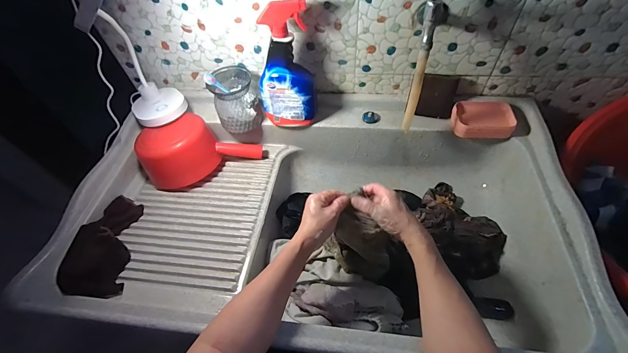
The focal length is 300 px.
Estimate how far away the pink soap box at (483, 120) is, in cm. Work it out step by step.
Edge pixels: (450, 119), (516, 120)
Actual size ≈ 15.2 cm
Size in the image = √((516 − 450)² + (120 − 119)²) = 66 px
Depth = focal length × actual size / size in the image = 300 × 15.2 / 66 = 69.1 cm
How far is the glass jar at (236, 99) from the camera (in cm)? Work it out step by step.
Edge pixels: (222, 66), (249, 131)
Actual size ≈ 17.1 cm
Size in the image = √((249 − 222)² + (131 − 66)²) = 70 px
Depth = focal length × actual size / size in the image = 300 × 17.1 / 70 = 73.3 cm
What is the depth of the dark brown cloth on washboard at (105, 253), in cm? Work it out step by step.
Edge pixels: (121, 195), (93, 297)
Actual size ≈ 21.5 cm
Size in the image = √((121 − 93)² + (297 − 195)²) = 106 px
Depth = focal length × actual size / size in the image = 300 × 21.5 / 106 = 60.8 cm
